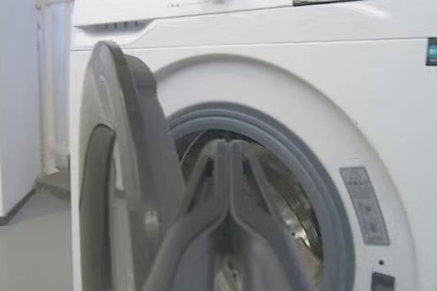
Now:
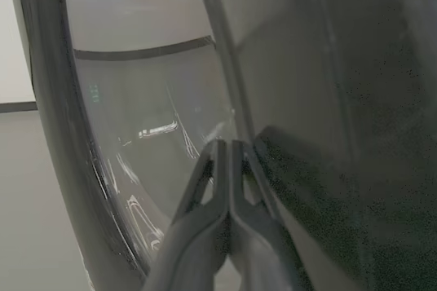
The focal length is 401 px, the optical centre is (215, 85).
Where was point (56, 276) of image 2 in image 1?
out of view
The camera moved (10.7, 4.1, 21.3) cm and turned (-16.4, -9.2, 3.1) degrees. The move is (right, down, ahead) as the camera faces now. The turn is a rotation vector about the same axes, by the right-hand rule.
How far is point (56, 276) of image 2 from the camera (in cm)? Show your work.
In image 1: out of view, so can't triangulate
Estimated depth ≈ 71.9 cm
